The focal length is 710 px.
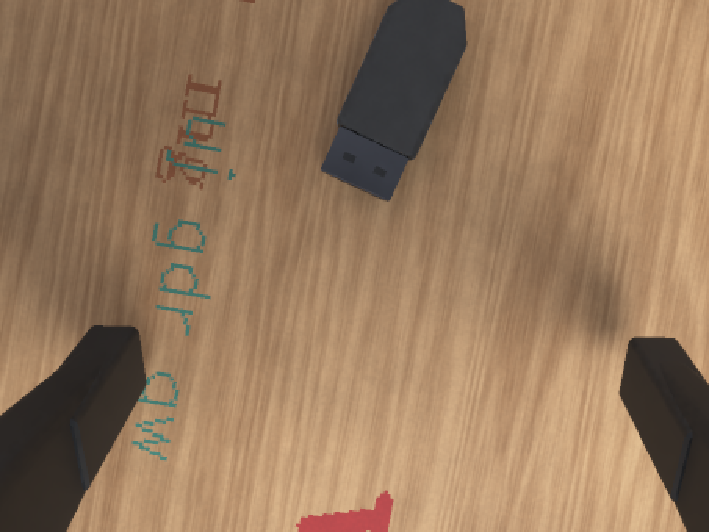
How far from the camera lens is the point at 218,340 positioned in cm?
13.7

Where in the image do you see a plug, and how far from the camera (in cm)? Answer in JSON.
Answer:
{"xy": [396, 91], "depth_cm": 12.8}

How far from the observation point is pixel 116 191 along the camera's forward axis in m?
0.135

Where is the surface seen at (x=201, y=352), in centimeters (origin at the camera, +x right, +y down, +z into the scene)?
(-2.9, 1.7, 13.7)

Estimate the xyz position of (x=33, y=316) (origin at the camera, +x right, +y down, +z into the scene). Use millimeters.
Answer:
(-60, 9, 136)

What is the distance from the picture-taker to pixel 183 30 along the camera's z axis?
0.438 feet

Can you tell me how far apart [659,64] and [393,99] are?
0.054 metres

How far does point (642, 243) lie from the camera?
13.8cm

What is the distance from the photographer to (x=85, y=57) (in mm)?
133

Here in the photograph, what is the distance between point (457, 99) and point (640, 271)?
0.050 meters

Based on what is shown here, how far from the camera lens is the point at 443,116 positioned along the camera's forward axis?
0.136m

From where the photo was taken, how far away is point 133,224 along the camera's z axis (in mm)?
135

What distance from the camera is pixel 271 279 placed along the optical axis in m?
0.136
